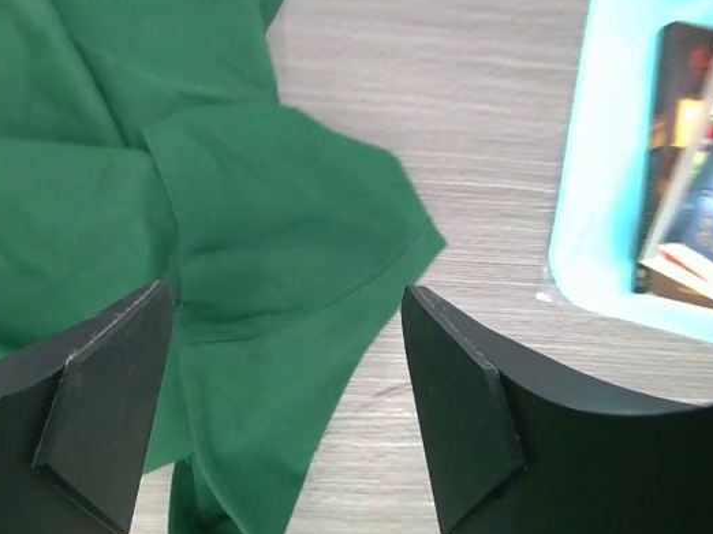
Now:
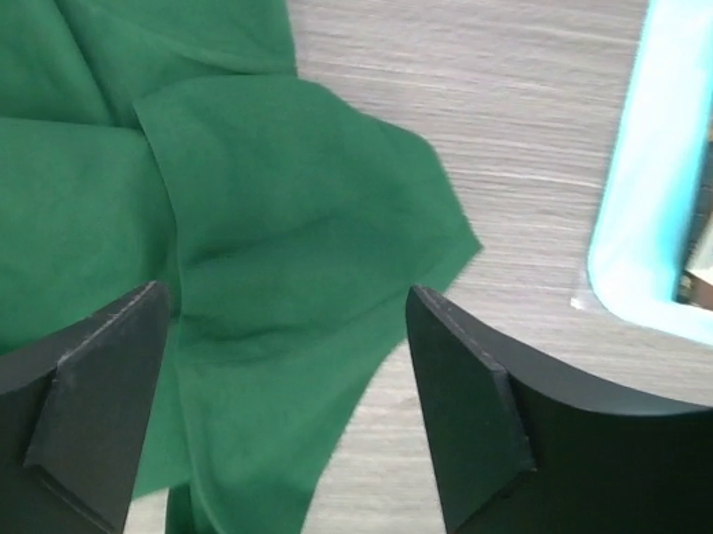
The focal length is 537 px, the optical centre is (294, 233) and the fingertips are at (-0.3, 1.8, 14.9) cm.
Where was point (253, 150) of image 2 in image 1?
[242, 164]
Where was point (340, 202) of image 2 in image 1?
[318, 206]
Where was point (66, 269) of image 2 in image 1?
[83, 267]
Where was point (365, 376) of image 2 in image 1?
[349, 364]
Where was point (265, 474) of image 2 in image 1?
[261, 451]
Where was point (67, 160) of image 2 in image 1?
[86, 175]
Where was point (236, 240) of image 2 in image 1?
[228, 237]
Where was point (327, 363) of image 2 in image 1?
[311, 346]
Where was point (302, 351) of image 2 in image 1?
[289, 330]
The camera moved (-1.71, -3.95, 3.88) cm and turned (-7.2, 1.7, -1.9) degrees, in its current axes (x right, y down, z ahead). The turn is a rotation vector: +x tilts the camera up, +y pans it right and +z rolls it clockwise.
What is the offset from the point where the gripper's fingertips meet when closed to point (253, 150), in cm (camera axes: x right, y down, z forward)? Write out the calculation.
Same point in image 1: (242, 164)
Lens distortion: small
Without the rotation = (242, 164) rotated by (7.2, -1.7, 1.9) degrees = (228, 92)
Parallax in y = 92 - 150 = -58 px
Pixels from centre = 92 - 233 = -141 px
Depth = (focal length * move down - pixels from centre * move ahead) / parallax = (537 * (-3.95) - (-141) * 3.88) / (-58) = (-2121.15 - (-547.08)) / (-58) = -1574.07 / (-58) = 27.1 cm
Right of the camera = (x - centre x) * depth / focal length = (253 - 294) * 27.1 / 537 = -2.1 cm
Down from the camera = (y - centre y) * depth / focal length = (150 - 233) * 27.1 / 537 = -4.2 cm
From the fingertips = (right, down, depth) - fingertips = (-2.1, -4.2, 27.1) - (-0.3, 1.8, 14.9) = (-1.8, -6.0, 12.2) cm
Would closing now pinch that exact spot? no
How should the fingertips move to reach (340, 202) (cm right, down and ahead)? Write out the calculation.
Same point in image 1: (318, 206)
Lens distortion: small
Without the rotation = (318, 206) rotated by (7.2, -1.7, 1.9) degrees = (304, 138)
Parallax in y = 138 - 202 = -64 px
Pixels from centre = 138 - 233 = -95 px
Depth = (focal length * move down - pixels from centre * move ahead) / parallax = (537 * (-3.95) - (-95) * 3.88) / (-64) = (-2121.15 - (-368.6)) / (-64) = -1752.55 / (-64) = 27.4 cm
Right of the camera = (x - centre x) * depth / focal length = (340 - 294) * 27.4 / 537 = 2.3 cm
Down from the camera = (y - centre y) * depth / focal length = (202 - 233) * 27.4 / 537 = -1.6 cm
From the fingertips = (right, down, depth) - fingertips = (2.3, -1.6, 27.4) - (-0.3, 1.8, 14.9) = (2.6, -3.4, 12.5) cm
Would closing now pinch that exact spot? no
